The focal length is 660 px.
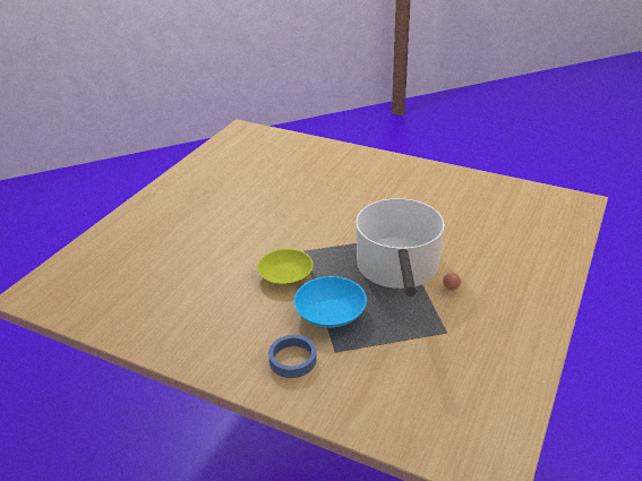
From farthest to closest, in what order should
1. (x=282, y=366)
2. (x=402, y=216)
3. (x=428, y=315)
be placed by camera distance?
(x=402, y=216) > (x=428, y=315) > (x=282, y=366)

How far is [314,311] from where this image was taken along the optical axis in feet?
4.657

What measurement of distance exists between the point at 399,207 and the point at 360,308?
30.6 centimetres

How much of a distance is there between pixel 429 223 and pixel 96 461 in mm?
1301

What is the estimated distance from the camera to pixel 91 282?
1531 millimetres

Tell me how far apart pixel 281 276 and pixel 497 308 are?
1.604 feet

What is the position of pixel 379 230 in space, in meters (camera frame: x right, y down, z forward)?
(0.145, -0.025, 1.610)

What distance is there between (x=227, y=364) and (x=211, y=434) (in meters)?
0.918

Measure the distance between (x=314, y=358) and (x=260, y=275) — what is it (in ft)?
0.924

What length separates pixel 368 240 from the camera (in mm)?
1439

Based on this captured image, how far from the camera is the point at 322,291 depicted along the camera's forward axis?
1.459 meters

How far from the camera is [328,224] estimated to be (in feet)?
5.552

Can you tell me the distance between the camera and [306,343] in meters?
1.324

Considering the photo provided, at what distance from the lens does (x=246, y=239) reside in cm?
165.0

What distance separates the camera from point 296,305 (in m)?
1.391

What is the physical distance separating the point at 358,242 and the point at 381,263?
0.078 meters

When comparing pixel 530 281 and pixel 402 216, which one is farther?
pixel 402 216

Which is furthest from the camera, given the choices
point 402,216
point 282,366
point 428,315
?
point 402,216

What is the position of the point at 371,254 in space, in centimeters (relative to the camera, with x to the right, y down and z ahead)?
(11.3, 3.0, 145.3)

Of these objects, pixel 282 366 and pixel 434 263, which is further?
pixel 434 263

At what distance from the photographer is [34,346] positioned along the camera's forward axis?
247.4 centimetres

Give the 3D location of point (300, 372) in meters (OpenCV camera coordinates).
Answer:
(-0.039, 0.256, 1.272)
